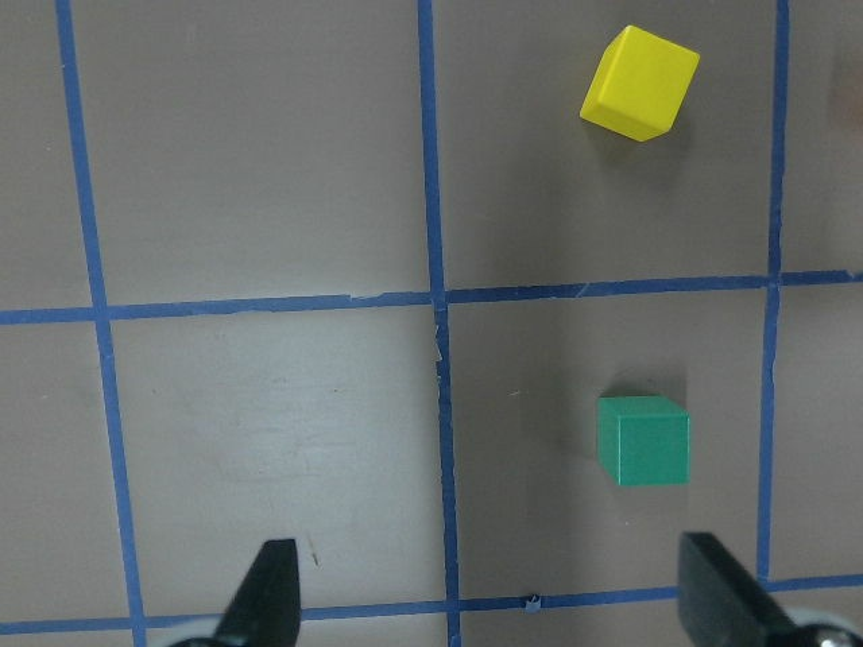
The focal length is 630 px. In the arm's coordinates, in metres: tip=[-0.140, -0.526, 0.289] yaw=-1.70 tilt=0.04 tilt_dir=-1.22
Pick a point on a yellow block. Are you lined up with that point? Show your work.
Yellow block: at (639, 86)
Spot straight below the gripper: (442, 365)
Gap right in the picture ≈ 0.122 m
Gap up in the picture ≈ 0.180 m
Picture right, in the arm's axes = (cos(yaw), sin(yaw)) = (cos(-1.70), sin(-1.70)) = (-0.129, -0.992)
Picture up, in the arm's axes = (-sin(yaw), cos(yaw)) = (0.992, -0.129)
Move = gap right * picture right + gap up * picture up = 0.122 * (-0.129, -0.992) + 0.180 * (0.992, -0.129) = (0.163, -0.144) m
Goal = tip + move = (-0.140, -0.526) + (0.163, -0.144) = (0.023, -0.670) m
Distance to move = sqrt(0.163^2 + (-0.144)^2) = 0.217 m
Lined up (within 0.02 m)? 0.217 >= 0.02, so no
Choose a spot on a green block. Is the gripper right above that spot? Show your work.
Green block: at (642, 430)
Spot straight below the gripper: (442, 365)
Gap right in the picture ≈ 0.129 m
Gap up in the picture ≈ -0.038 m
Picture right, in the arm's axes = (cos(yaw), sin(yaw)) = (cos(-1.70), sin(-1.70)) = (-0.129, -0.992)
Picture up, in the arm's axes = (-sin(yaw), cos(yaw)) = (0.992, -0.129)
Move = gap right * picture right + gap up * picture up = 0.129 * (-0.129, -0.992) + (-0.038) * (0.992, -0.129) = (-0.054, -0.123) m
Goal = tip + move = (-0.140, -0.526) + (-0.054, -0.123) = (-0.194, -0.649) m
Distance to move = sqrt((-0.054)^2 + (-0.123)^2) = 0.134 m
Lined up (within 0.02 m)? 0.134 >= 0.02, so no
